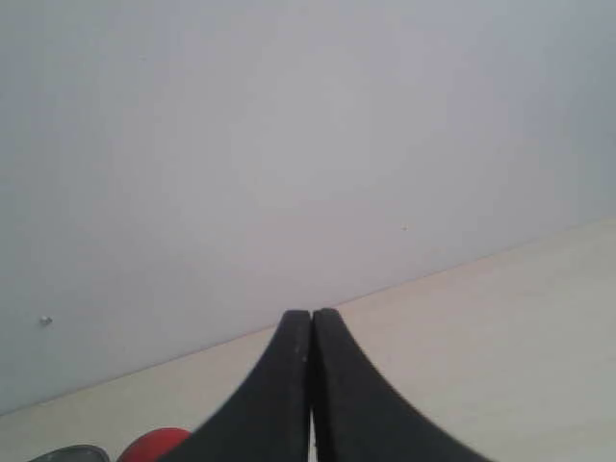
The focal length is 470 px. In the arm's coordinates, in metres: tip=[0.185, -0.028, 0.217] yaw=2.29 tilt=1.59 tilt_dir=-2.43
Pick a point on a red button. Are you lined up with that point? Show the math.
Red button: at (155, 446)
Spot straight below the gripper: below the picture
Gap right in the picture ≈ -0.205 m
Gap up in the picture ≈ 0.220 m
Picture right, in the arm's axes = (cos(yaw), sin(yaw)) = (cos(2.29), sin(2.29)) = (-0.659, 0.752)
Picture up, in the arm's axes = (-sin(yaw), cos(yaw)) = (-0.752, -0.659)
Move = gap right * picture right + gap up * picture up = -0.205 * (-0.659, 0.752) + 0.220 * (-0.752, -0.659) = (-0.030, -0.299) m
Target = tip + move = (0.185, -0.028) + (-0.030, -0.299) = (0.155, -0.327) m
Distance to move = sqrt((-0.030)^2 + (-0.299)^2) = 0.301 m
Lined up (within 0.02 m)? 0.301 >= 0.02, so no
